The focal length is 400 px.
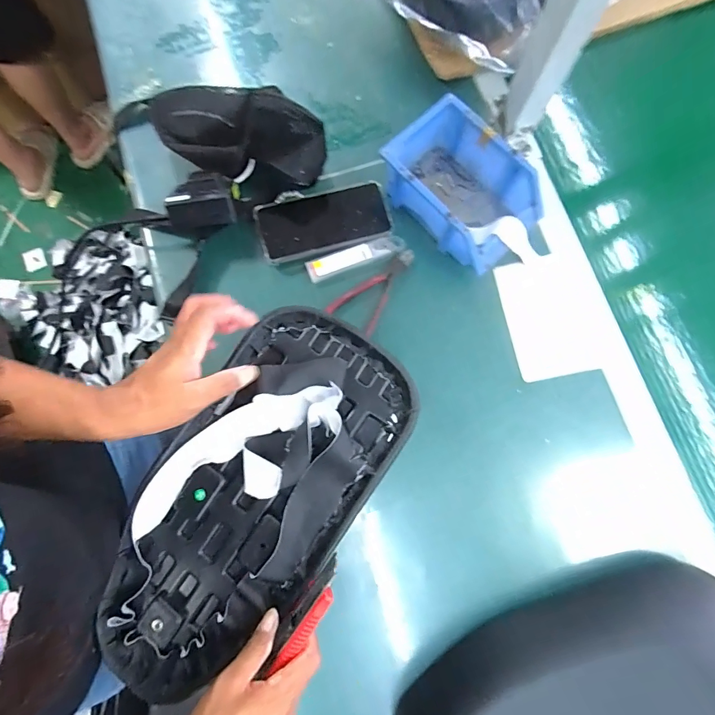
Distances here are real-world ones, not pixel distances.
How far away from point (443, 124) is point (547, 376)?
342 mm

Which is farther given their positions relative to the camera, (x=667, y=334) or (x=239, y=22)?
(x=239, y=22)

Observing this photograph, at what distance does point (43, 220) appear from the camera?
140.6 cm

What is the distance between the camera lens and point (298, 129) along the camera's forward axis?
0.436 metres

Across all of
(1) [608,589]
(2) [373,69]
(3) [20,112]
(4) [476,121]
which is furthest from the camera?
(3) [20,112]

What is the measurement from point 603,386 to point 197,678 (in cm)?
52.2

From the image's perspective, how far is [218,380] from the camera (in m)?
0.325

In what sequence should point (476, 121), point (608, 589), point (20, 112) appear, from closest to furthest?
point (608, 589), point (476, 121), point (20, 112)

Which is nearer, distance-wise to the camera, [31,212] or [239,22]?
[239,22]

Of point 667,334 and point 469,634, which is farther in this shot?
point 667,334

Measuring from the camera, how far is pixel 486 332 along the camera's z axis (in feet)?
1.689

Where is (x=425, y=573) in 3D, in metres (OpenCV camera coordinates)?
(0.076, 0.242, 0.445)

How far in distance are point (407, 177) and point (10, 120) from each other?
1.593m

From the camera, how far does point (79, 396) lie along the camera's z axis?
29.7cm

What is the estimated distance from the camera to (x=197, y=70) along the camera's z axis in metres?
0.584

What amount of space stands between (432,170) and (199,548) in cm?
52.9

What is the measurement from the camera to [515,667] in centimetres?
38.3

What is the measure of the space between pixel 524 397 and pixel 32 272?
1.604m

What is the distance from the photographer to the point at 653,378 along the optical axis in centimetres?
49.4

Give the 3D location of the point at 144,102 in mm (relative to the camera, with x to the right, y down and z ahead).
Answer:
(-299, -357, 555)

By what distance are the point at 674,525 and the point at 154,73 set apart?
88.6cm

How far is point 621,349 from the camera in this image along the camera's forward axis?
19.60 inches

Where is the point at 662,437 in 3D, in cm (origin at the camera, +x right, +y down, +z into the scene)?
(36.6, 9.6, 47.6)
